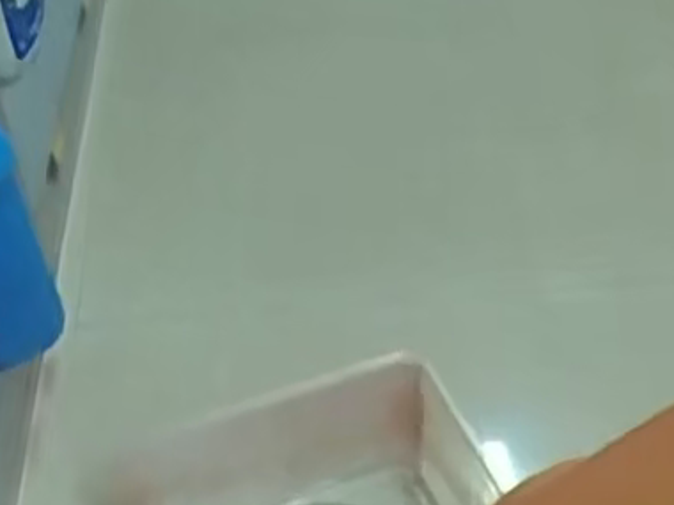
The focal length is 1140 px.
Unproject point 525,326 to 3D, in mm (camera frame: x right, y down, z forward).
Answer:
(206, 81, 1258)

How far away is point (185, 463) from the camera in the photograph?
0.941 m

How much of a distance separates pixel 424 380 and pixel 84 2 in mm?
786

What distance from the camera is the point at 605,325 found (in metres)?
1.293

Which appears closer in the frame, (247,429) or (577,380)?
(247,429)

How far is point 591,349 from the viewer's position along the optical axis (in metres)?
1.294

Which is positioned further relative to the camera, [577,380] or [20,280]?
[577,380]

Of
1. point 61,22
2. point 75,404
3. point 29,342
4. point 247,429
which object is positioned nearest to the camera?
point 247,429

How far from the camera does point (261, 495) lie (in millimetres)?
992

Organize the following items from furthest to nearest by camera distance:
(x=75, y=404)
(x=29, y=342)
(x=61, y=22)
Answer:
(x=61, y=22), (x=75, y=404), (x=29, y=342)

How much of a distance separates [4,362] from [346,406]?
32.0 cm

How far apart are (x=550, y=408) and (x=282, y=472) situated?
43.3cm

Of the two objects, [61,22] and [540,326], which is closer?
[540,326]

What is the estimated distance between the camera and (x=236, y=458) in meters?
0.955

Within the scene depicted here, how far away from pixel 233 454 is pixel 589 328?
503 mm

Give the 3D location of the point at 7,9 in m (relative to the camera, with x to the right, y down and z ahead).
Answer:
(-0.387, -0.286, 1.333)

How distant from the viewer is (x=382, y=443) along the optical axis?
1.005 m

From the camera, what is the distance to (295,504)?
39.34 inches

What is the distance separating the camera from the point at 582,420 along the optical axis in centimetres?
132.8

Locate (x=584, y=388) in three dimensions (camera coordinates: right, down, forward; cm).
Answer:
(28.0, 15.5, 130.8)

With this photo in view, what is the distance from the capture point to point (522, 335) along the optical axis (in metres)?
1.261

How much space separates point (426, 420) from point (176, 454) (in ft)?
0.690

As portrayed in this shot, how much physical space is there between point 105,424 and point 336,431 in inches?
14.70
